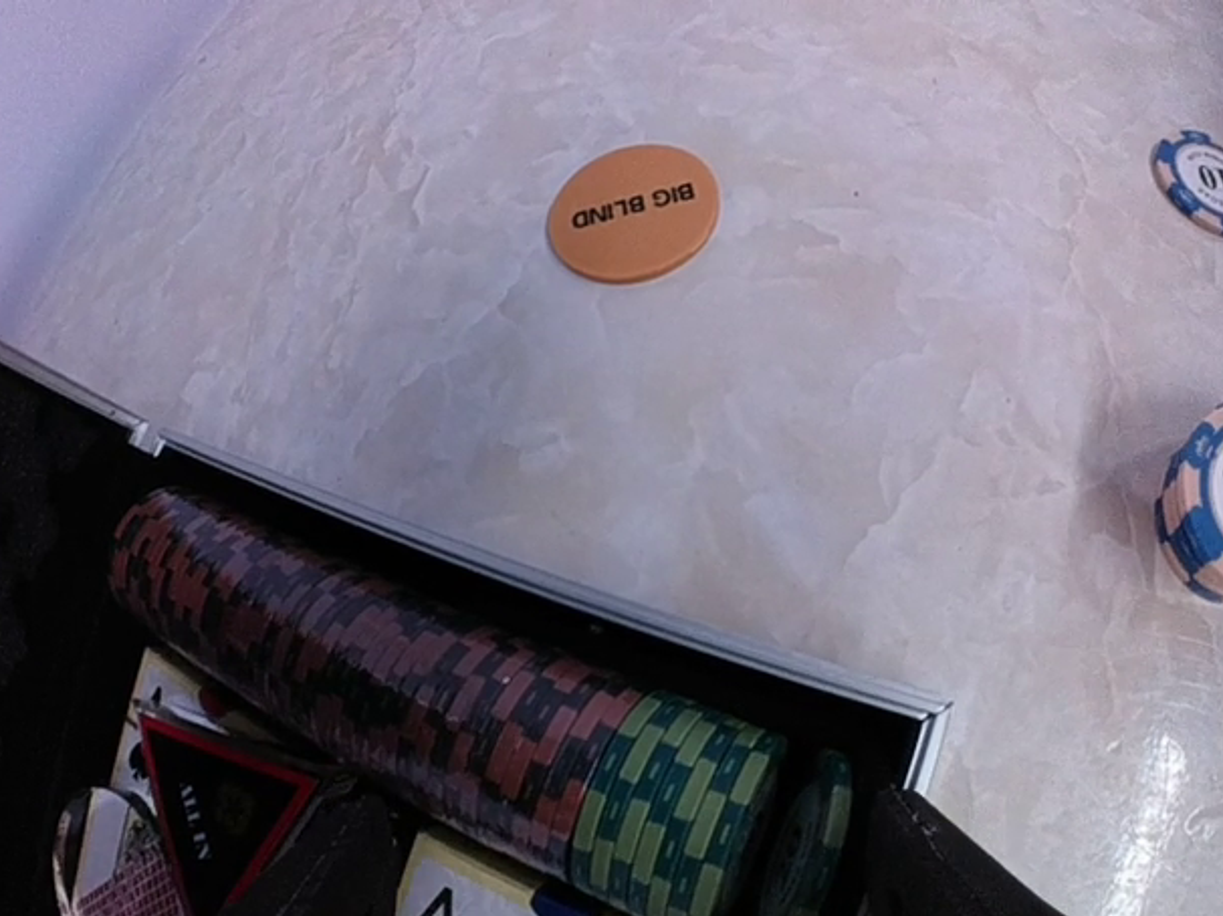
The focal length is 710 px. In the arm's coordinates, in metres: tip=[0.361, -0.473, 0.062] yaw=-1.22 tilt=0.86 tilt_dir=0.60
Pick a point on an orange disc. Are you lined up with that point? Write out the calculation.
Orange disc: pixel (636, 212)
Going straight down, the gripper lands at: (635, 833)
Offset right in the picture: about -0.006 m
Offset up in the picture: about 0.150 m
Picture right, in the arm's axes = (cos(yaw), sin(yaw)) = (cos(-1.22), sin(-1.22)) = (0.344, -0.939)
Picture up, in the arm's axes = (-sin(yaw), cos(yaw)) = (0.939, 0.344)
Move = offset right * picture right + offset up * picture up = -0.006 * (0.344, -0.939) + 0.150 * (0.939, 0.344) = (0.139, 0.057) m
Goal = tip + move = (0.361, -0.473) + (0.139, 0.057) = (0.500, -0.416) m
Distance to move = sqrt(0.139^2 + 0.057^2) = 0.150 m
Lined up (within 0.02 m)? 0.150 >= 0.02, so no
